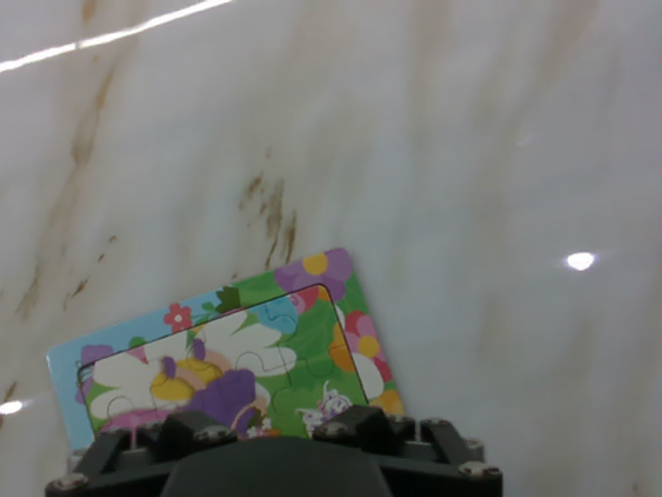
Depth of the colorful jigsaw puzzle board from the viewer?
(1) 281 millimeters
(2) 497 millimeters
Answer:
(1) 281 millimeters
